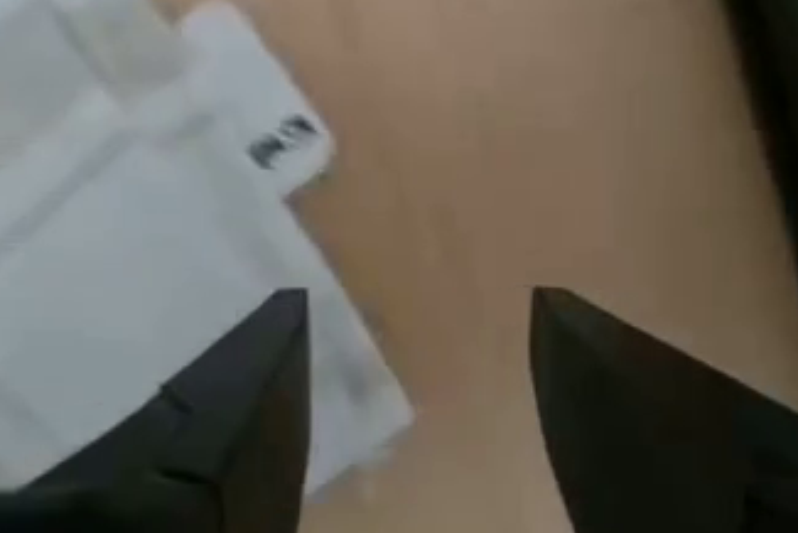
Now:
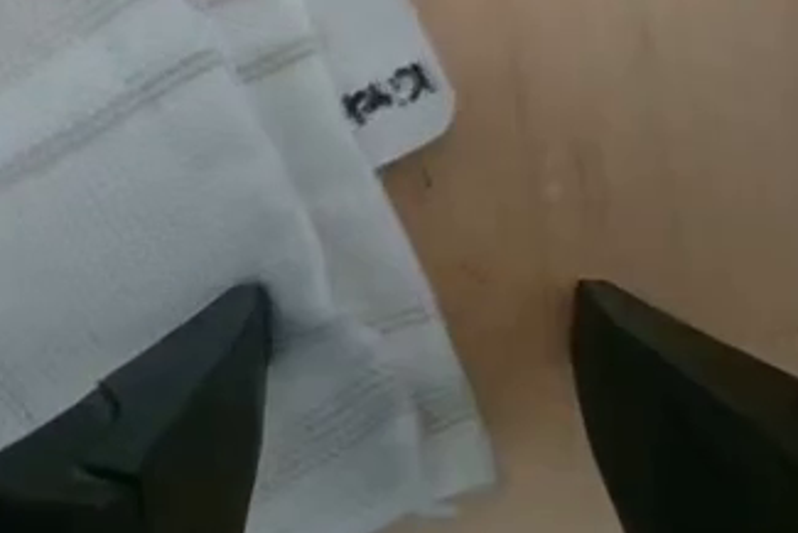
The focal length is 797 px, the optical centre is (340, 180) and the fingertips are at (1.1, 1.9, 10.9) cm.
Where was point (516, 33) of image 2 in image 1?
[370, 84]
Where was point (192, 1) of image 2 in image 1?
[119, 97]
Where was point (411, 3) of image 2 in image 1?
[287, 70]
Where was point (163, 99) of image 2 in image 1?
[108, 171]
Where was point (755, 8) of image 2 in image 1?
[553, 64]
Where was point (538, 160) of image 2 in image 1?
[403, 178]
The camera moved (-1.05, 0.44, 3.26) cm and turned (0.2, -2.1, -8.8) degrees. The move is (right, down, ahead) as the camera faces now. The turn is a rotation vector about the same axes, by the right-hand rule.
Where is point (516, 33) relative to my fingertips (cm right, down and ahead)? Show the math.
Match in image 1: (370, 84)
Lens distortion: small
With the camera's turn undone = (370, 84) rotated by (-0.2, 2.1, 8.8) degrees = (413, 95)
Shift in x = 413 - 516 = -103 px
Pixels from centre = 413 - 340 = 73 px
Depth = (focal length × move right - pixels from centre × move ahead) / shift = (797 × (-1.05) - 73 × 3.26) / (-103) = (-836.85 - 237.98) / (-103) = -1074.83 / (-103) = 10.4 cm
Right of the camera = (x - centre x) × depth / focal length = (516 - 340) × 10.4 / 797 = 2.3 cm
Down from the camera = (y - centre y) × depth / focal length = (33 - 180) × 10.4 / 797 = -1.9 cm
Offset = (right, down, depth) - fingertips = (2.3, -1.9, 10.4) - (1.1, 1.9, 10.9) = (1.2, -3.8, -0.5) cm
Between the fingers? no
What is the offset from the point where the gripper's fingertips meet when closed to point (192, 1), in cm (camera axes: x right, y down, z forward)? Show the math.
Match in image 1: (119, 97)
Lens distortion: small
With the camera's turn undone = (119, 97) rotated by (-0.2, 2.1, 8.8) degrees = (165, 70)
Shift in y = 70 - 1 = 69 px
Pixels from centre = 70 - 180 = -110 px
Depth = (focal length × move down - pixels from centre × move ahead) / shift = (797 × 0.44 - (-110) × 3.26) / 69 = (350.68 - (-358.6)) / 69 = 709.28 / 69 = 10.3 cm
Right of the camera = (x - centre x) × depth / focal length = (192 - 340) × 10.3 / 797 = -1.9 cm
Down from the camera = (y - centre y) × depth / focal length = (1 - 180) × 10.3 / 797 = -2.3 cm
Offset = (right, down, depth) - fingertips = (-1.9, -2.3, 10.3) - (1.1, 1.9, 10.9) = (-3.0, -4.2, -0.6) cm
Between the fingers? no
